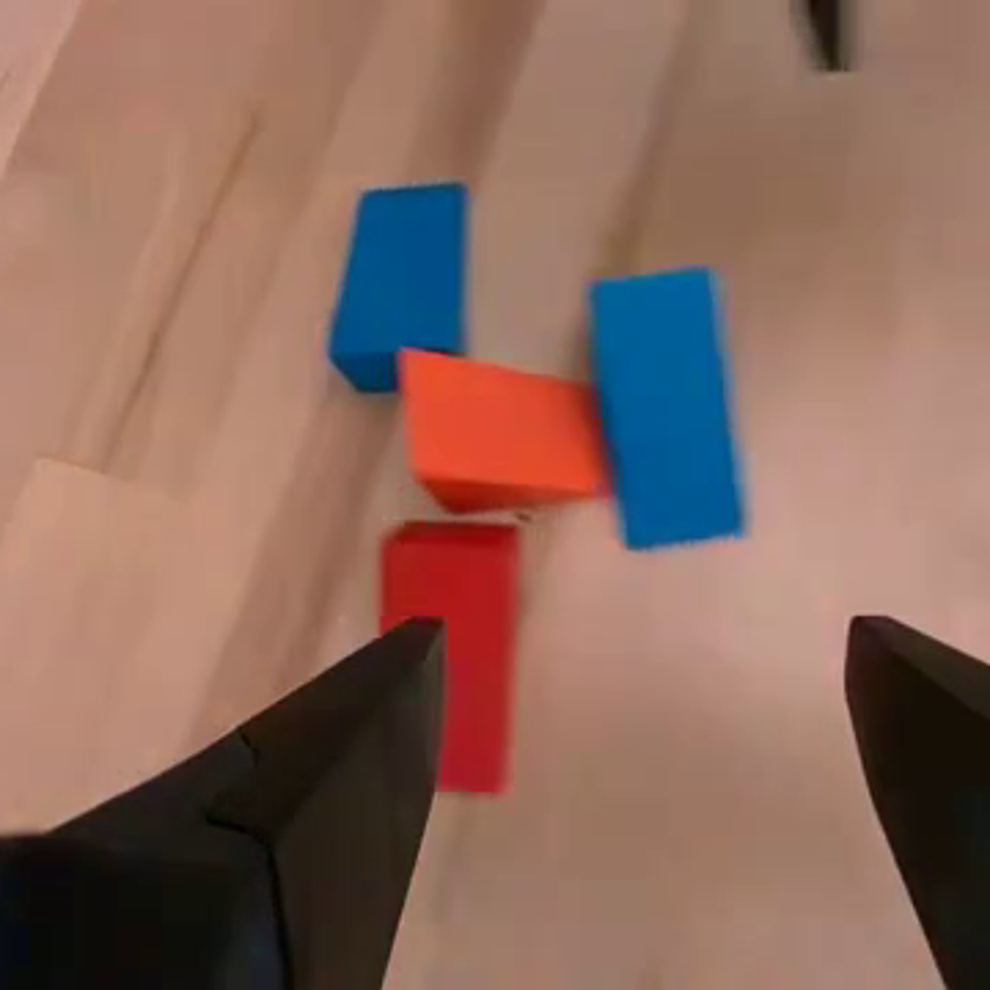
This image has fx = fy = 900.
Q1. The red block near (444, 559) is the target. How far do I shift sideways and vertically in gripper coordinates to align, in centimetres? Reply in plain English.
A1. The in-plane displacement from the gripper axis to the red block near (444, 559) amounts to 3.8 centimeters to the left and 2.6 centimeters down.

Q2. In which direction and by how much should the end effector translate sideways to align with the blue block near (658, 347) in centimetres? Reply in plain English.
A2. Laterally, the blue block near (658, 347) lies away from the gripper tips by 1.1 centimeters to the right.

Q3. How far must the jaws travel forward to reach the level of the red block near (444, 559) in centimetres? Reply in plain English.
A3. The approach depth from the fingertips to the red block near (444, 559) is about 8.4 centimeters.

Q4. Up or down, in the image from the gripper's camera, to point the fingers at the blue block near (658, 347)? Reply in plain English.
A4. As shown by the wrist cam, the gripper reaches the blue block near (658, 347) in aim by moving up.

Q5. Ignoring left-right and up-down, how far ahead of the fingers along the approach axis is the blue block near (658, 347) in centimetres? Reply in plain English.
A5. The along-axis distance from the fingertips to the blue block near (658, 347) works out to 11.6 centimeters.

